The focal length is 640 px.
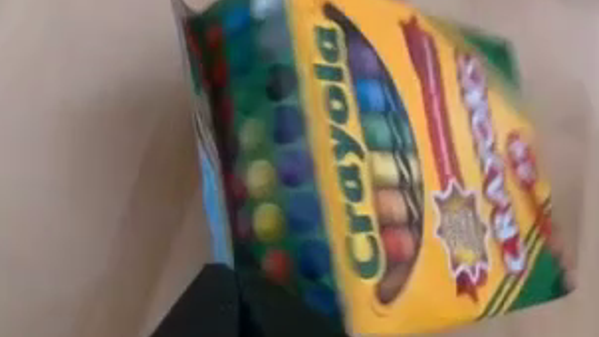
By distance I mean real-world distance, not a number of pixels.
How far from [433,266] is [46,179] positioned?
0.258 feet

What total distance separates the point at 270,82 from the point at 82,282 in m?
0.055

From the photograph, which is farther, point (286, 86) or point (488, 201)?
point (488, 201)

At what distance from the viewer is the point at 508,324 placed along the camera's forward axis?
0.198 meters

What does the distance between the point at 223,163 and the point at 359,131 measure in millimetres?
26

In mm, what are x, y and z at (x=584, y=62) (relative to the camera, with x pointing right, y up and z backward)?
(102, 39, -261)

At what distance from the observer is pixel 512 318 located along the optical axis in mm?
199

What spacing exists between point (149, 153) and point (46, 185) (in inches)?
0.99

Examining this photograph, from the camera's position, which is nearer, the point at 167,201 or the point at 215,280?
the point at 215,280

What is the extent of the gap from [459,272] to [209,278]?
6.1 cm

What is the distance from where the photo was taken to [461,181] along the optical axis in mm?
148

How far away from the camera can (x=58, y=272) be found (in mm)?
121

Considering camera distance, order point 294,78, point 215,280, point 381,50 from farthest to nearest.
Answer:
point 381,50 > point 294,78 > point 215,280

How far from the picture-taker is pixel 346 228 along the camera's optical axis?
0.115 metres

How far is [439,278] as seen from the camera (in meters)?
0.131

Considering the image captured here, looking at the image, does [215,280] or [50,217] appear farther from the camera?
[50,217]

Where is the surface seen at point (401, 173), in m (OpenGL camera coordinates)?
(0.019, -0.001, -0.132)

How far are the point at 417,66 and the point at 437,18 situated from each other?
0.061 feet

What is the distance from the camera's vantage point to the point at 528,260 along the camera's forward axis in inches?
6.39

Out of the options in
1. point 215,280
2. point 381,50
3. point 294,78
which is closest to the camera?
point 215,280

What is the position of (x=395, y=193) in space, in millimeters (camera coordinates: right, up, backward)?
(18, -5, -128)

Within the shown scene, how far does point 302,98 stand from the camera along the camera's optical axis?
11.7 cm

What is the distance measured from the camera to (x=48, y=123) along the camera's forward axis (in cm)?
12.8
